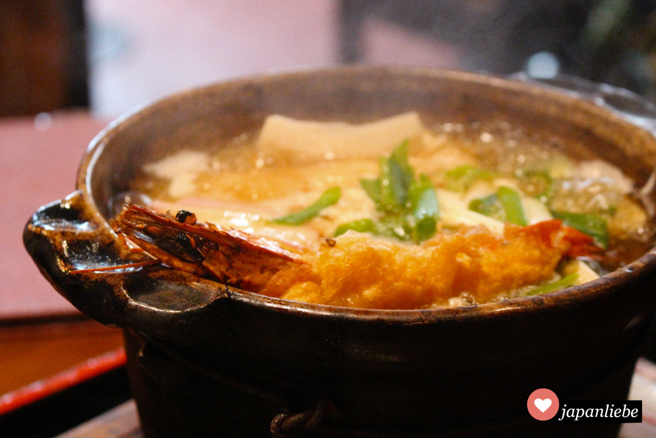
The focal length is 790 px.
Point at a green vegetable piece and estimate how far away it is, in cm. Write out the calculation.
Location: (311, 209)
Opposite edges: (275, 222), (341, 192)
Size in pixels = √((341 − 275)² + (222 − 192)²) = 72 px
True size ≈ 2.3 cm
Distance = focal length × true size / size in pixels = 790 × 2.3 / 72 = 25.2 cm
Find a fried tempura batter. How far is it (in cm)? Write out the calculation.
Location: (423, 268)
Opposite edges: (263, 291), (570, 247)
Size in pixels = √((570 − 263)² + (291 − 247)²) = 310 px
True size ≈ 8.0 cm
Distance = focal length × true size / size in pixels = 790 × 8.0 / 310 = 20.4 cm
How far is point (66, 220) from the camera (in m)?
0.204
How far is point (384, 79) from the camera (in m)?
0.320
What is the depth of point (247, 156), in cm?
30.3
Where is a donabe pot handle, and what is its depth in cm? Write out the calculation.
Location: (117, 287)
Opposite edges: (27, 224), (220, 331)
Size in pixels = √((220 − 27)² + (331 − 224)²) = 221 px
True size ≈ 5.3 cm
Distance = focal length × true size / size in pixels = 790 × 5.3 / 221 = 18.9 cm
